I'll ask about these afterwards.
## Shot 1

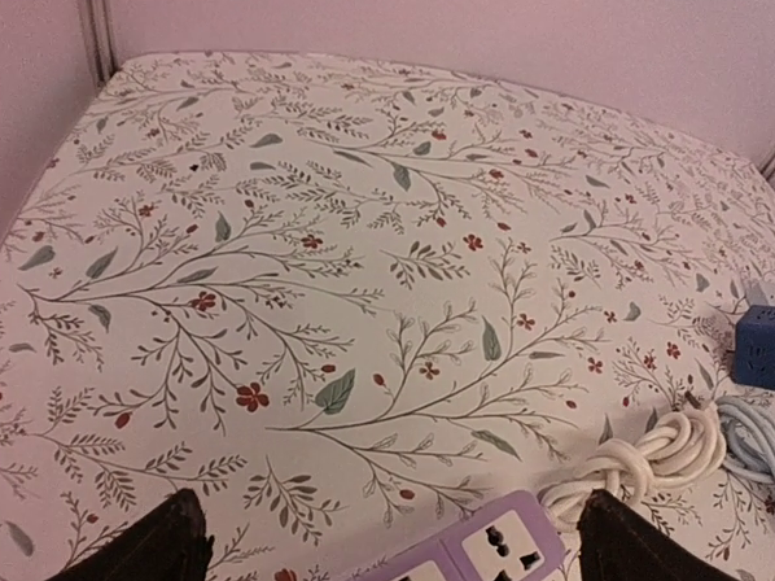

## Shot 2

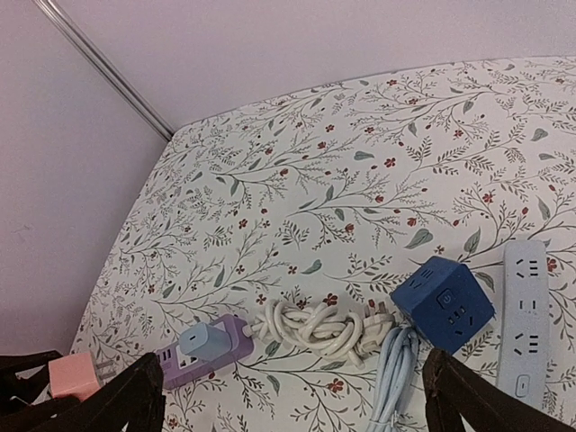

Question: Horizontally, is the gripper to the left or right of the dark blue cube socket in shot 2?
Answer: left

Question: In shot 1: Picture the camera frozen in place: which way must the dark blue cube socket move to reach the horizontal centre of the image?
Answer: left

